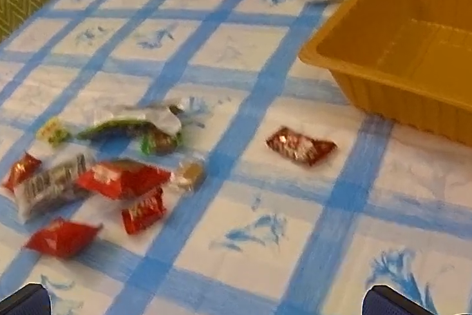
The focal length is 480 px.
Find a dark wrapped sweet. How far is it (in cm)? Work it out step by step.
Location: (301, 147)
Opposite edges: (267, 138), (328, 157)
Apparent span = sqrt((328 - 267)^2 + (157 - 138)^2) = 64 px
Real span ≈ 5.5 cm
Depth = focal length * real span / apparent span = 480 * 5.5 / 64 = 41.2 cm
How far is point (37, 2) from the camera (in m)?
1.361
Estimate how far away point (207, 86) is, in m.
0.492
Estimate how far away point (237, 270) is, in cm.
34.2
